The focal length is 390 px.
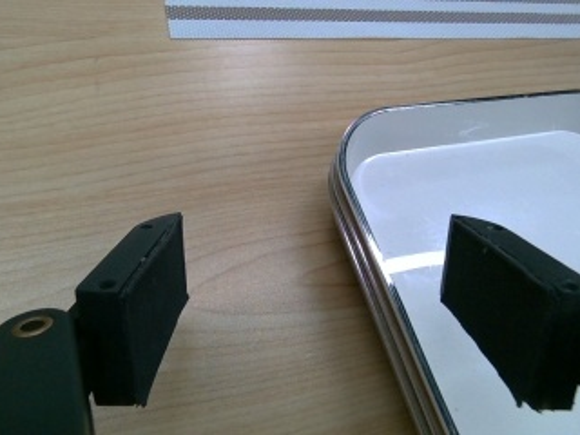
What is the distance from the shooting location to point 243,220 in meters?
0.14

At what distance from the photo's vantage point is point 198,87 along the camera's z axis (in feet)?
0.56

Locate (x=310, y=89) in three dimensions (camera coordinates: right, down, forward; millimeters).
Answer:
(10, -60, 185)

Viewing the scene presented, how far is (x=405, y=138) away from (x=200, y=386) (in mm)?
120

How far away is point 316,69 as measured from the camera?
19.3 cm

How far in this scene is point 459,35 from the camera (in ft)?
0.77

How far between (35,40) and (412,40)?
0.19 m

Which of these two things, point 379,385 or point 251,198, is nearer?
point 379,385

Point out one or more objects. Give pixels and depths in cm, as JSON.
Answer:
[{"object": "tray", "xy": [368, 272], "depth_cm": 12.2}]

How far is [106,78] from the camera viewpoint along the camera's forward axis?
0.540 feet

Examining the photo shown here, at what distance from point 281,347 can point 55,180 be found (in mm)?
98

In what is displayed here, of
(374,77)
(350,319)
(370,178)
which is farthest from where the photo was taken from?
(374,77)

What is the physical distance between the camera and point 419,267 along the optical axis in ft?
0.47

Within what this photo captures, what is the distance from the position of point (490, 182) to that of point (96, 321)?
0.534 feet

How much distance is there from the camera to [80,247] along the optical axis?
12.6 cm

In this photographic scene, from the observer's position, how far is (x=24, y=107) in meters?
0.15

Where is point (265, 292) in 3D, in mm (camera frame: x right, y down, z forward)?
(-8, 25, 131)

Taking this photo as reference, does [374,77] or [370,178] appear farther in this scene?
[374,77]
